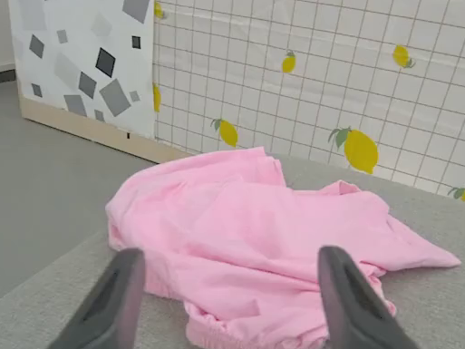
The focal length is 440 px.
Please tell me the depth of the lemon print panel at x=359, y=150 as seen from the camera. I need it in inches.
40 inches
